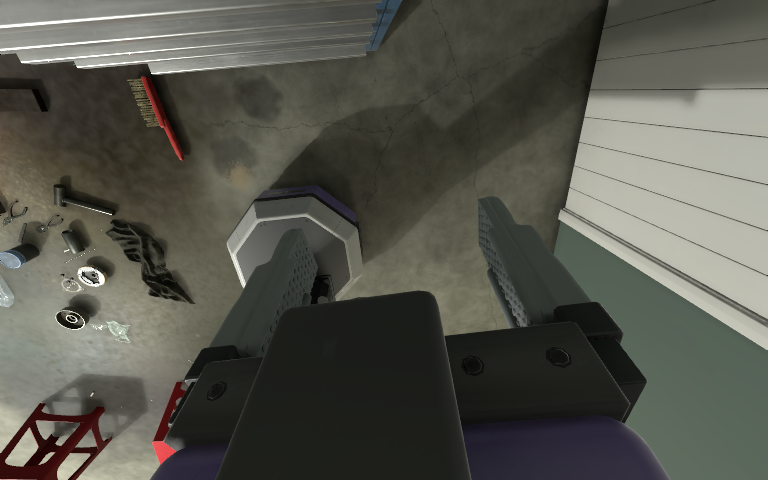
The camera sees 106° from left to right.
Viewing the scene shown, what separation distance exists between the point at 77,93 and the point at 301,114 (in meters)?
0.751

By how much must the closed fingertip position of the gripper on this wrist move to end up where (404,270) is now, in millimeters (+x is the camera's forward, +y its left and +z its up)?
(1294, -97, -153)

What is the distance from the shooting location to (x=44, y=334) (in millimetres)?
1439

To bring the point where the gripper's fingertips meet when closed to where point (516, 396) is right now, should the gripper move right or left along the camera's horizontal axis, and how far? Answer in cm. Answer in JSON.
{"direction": "right", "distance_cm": 2.2}

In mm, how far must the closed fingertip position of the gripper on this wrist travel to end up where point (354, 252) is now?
981

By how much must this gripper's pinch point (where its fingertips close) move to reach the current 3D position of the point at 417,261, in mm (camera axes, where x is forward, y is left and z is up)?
(1276, -160, -107)

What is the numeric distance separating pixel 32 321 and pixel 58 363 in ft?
0.930

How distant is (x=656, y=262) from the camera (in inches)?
37.10

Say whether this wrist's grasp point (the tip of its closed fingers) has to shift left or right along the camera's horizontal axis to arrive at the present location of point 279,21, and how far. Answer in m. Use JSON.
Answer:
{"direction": "left", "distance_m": 0.147}

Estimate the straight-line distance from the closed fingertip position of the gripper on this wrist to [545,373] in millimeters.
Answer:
107

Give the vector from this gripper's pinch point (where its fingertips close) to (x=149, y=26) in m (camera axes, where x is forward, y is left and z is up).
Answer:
(0.234, 0.317, 0.282)

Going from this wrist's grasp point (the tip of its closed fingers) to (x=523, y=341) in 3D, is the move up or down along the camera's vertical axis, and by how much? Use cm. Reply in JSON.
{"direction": "down", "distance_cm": 2.5}

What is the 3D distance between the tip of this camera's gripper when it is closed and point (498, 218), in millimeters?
56

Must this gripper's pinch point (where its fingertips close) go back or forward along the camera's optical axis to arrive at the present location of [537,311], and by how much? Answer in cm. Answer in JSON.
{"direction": "back", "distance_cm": 7.3}

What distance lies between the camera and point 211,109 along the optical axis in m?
1.067

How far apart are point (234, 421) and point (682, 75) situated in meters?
1.241

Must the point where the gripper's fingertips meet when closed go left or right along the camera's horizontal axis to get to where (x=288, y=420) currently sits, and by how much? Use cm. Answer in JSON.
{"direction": "left", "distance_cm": 1.7}

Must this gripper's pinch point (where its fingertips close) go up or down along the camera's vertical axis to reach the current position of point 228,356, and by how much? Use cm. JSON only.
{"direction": "down", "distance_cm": 3.8}

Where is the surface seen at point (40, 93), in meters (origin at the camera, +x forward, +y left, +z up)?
(1.001, 1.170, 0.499)

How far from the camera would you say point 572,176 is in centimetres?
128.9
